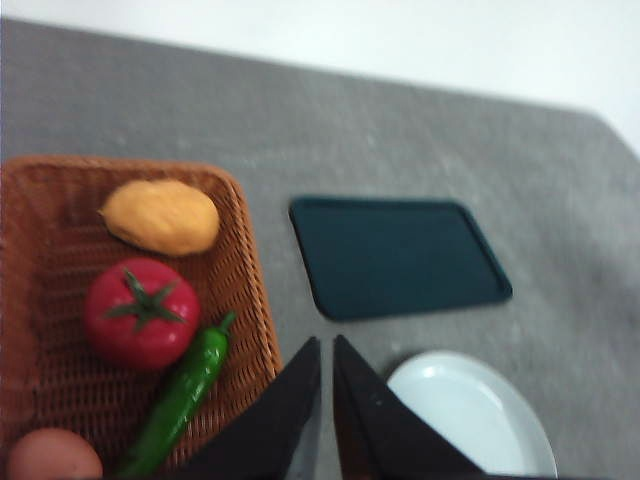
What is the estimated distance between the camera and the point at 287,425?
7.9 centimetres

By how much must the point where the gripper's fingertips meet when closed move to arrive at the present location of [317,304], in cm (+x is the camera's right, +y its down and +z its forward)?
(-1.1, 3.5, 33.5)

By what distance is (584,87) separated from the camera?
0.97m

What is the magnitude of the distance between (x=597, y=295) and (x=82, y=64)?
735 millimetres

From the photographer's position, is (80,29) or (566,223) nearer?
(80,29)

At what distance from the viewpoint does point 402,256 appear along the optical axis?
0.54 metres

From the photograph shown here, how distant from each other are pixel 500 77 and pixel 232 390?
790 mm

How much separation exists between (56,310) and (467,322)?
1.340 ft

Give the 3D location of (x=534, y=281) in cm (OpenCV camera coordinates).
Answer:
(27.6, 5.5, 60.8)

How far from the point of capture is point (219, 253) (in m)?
0.42

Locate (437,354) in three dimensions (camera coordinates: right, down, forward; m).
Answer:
(0.111, 0.115, 0.458)

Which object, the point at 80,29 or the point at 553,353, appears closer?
the point at 553,353

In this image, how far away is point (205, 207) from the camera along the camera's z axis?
40.1 centimetres

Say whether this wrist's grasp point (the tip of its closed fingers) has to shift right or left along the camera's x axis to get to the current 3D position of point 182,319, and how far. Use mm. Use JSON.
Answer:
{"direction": "left", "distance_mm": 104}

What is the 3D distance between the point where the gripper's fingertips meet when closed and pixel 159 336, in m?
0.22

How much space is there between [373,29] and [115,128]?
1.394 ft

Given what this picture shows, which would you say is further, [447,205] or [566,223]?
[566,223]

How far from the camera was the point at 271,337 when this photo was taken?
352mm

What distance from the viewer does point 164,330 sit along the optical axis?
31.4 cm

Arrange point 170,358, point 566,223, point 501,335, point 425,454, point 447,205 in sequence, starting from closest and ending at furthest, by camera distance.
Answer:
1. point 425,454
2. point 170,358
3. point 501,335
4. point 447,205
5. point 566,223

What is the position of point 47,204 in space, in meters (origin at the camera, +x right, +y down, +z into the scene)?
(-0.237, -0.031, 0.386)

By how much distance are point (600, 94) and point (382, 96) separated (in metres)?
0.57

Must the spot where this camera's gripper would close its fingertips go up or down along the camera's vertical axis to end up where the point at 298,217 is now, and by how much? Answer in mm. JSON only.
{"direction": "up", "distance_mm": 56}

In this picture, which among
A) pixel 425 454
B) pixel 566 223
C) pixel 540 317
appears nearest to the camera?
pixel 425 454

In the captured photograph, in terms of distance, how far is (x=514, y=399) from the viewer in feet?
1.51

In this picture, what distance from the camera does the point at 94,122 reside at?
1.633 ft

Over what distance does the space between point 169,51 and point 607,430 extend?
0.71 m
